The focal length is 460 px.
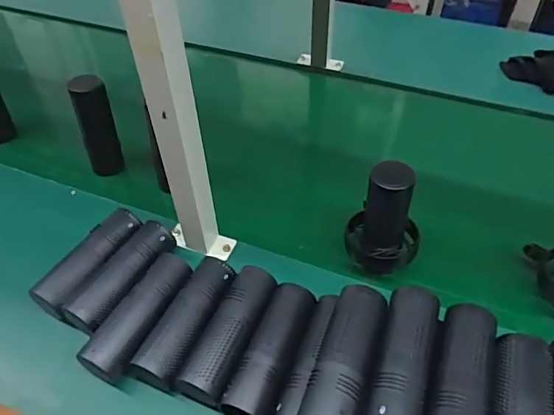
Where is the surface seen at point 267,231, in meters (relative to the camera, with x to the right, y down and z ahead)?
(-0.017, 0.040, 0.770)

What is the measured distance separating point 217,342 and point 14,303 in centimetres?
30.3

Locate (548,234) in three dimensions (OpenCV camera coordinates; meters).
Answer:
(0.398, 0.039, 0.674)

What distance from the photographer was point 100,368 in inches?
20.29

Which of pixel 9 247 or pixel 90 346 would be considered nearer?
pixel 90 346

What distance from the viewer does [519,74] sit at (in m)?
0.983

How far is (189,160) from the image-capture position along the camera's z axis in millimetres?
555

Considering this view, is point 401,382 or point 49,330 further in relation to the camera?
point 49,330

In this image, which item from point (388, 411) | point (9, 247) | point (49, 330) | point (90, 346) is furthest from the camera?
point (9, 247)

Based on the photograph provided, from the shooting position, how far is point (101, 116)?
74.7cm

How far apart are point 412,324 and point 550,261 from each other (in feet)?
0.858

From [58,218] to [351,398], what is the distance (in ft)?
1.709

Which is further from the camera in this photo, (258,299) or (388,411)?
(258,299)

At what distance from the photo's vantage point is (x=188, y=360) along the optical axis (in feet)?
1.683

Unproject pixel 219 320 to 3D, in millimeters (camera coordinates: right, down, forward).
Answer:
(-67, 133, 542)

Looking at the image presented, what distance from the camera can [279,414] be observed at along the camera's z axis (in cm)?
47.0

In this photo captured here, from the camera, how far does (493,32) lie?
3.848ft

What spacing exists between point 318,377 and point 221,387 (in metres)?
0.116

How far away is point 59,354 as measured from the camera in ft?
1.933

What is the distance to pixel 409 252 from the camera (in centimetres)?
61.9

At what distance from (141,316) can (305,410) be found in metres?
0.240

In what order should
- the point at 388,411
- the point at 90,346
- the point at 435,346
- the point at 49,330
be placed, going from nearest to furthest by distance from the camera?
the point at 388,411 < the point at 435,346 < the point at 90,346 < the point at 49,330

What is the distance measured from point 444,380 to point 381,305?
3.96 inches
